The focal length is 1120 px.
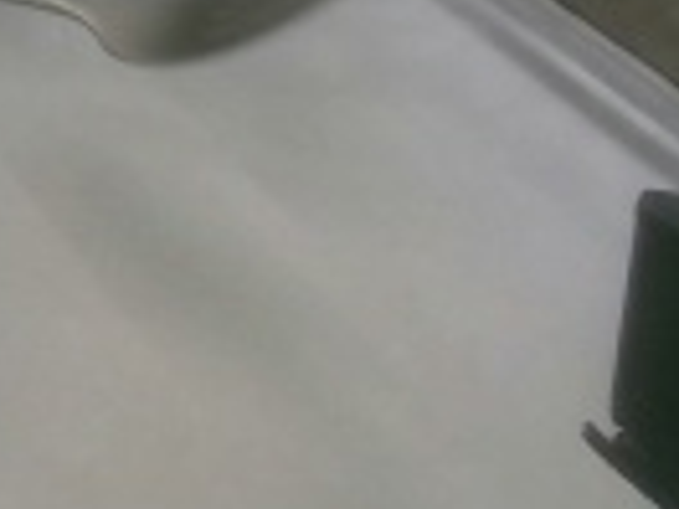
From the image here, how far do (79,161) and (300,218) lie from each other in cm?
5.4

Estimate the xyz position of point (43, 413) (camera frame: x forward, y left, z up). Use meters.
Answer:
(0.216, 0.058, -0.031)

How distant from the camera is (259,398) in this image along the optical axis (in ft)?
0.725

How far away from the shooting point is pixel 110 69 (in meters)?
0.277

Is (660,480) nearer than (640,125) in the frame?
Yes

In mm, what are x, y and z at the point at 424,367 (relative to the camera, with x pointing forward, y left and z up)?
(227, -16, -22)

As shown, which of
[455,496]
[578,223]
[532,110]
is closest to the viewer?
[455,496]

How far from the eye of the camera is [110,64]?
277mm

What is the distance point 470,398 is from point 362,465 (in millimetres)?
26

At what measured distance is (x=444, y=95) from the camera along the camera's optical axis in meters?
0.276

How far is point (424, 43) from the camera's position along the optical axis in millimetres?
287

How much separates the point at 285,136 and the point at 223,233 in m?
0.033

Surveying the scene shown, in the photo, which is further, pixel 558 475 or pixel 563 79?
pixel 563 79

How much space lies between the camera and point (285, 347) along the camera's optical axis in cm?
22.8

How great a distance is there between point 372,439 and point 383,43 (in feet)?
0.369

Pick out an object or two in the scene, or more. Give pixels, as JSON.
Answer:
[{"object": "fork", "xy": [126, 12]}]

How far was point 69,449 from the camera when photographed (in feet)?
0.694

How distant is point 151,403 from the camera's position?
219mm
